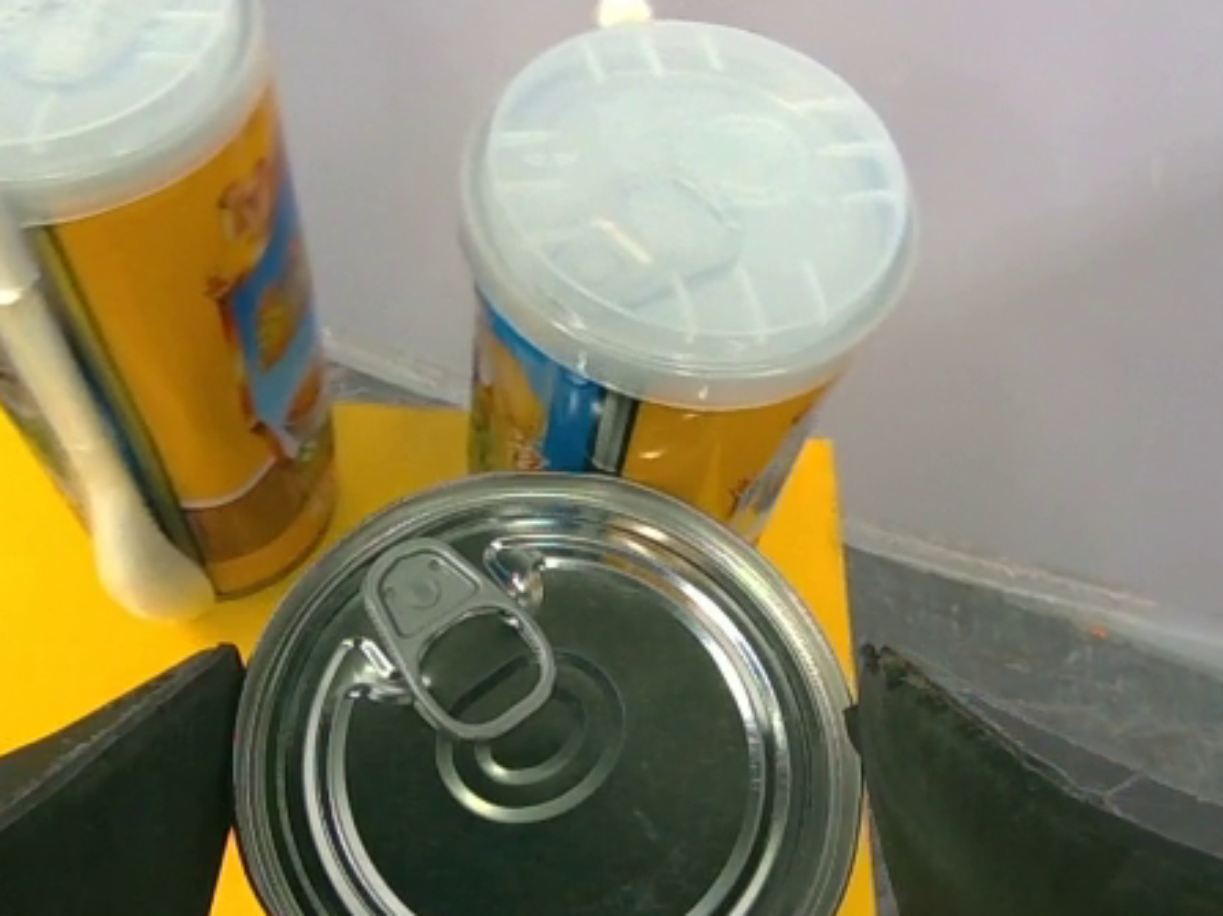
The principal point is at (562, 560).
How is the pale lid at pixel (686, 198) positioned relative to the camera? Give its x, y, z in cm, where the axes are x right, y down, z forward. (1.7, -5.0, 14.7)
